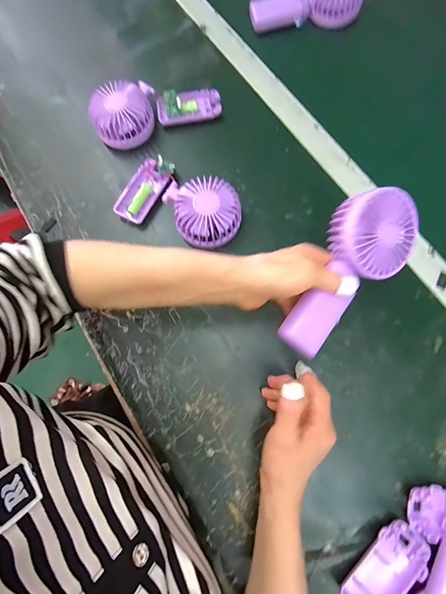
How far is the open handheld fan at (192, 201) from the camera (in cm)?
40.2
